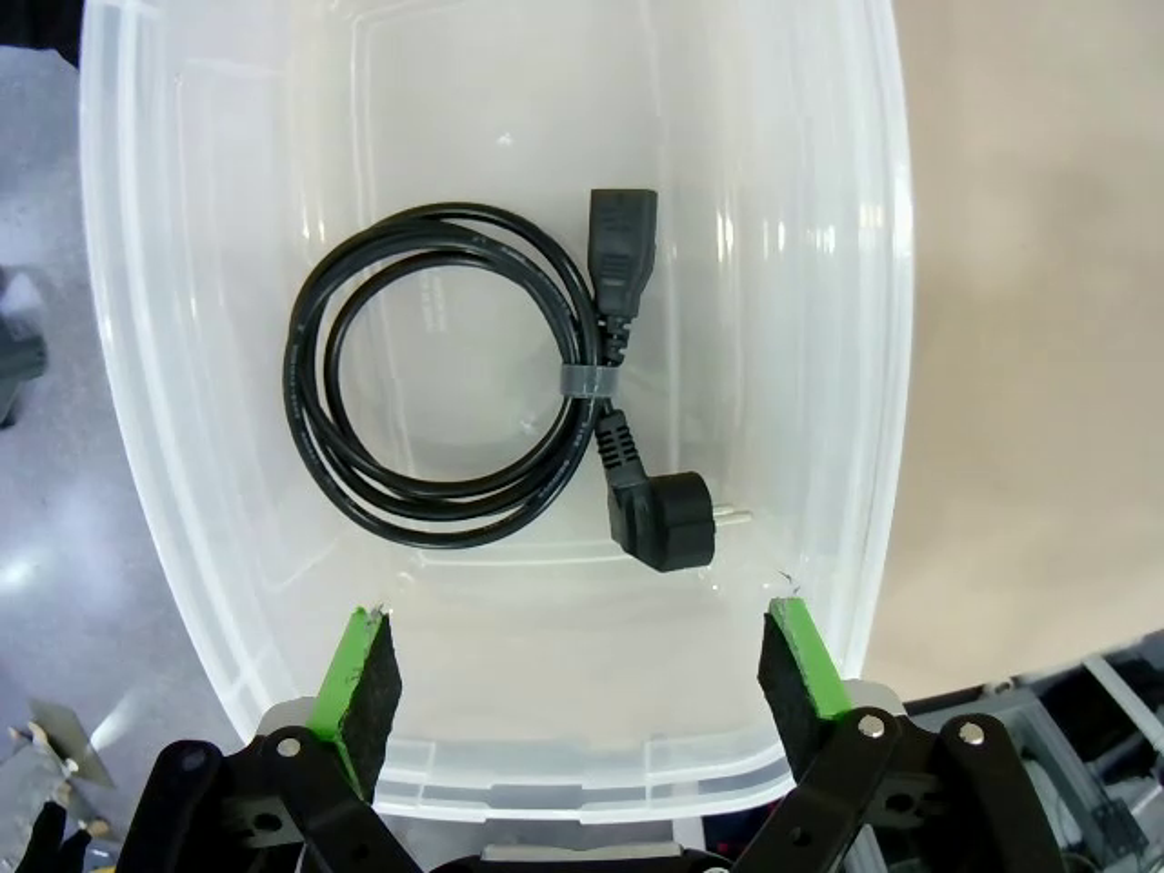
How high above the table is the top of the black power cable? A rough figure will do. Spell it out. Five centimetres.
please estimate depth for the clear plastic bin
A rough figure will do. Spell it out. Nineteen centimetres.
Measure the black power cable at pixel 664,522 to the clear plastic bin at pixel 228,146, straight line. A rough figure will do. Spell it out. Twenty-one centimetres.
